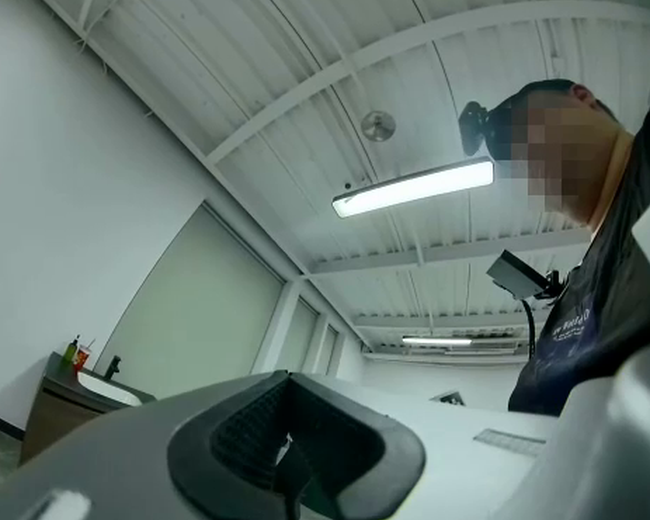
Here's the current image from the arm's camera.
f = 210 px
From the lens, the surface at (114,146) is about 1.08 m away.
The surface at (145,101) sits 1.20 m from the camera.
Between the surface at (114,146) and the surface at (339,308), the distance is 3.68 m.
Out of the surface at (170,217) and the surface at (208,273), closest to the camera is the surface at (170,217).
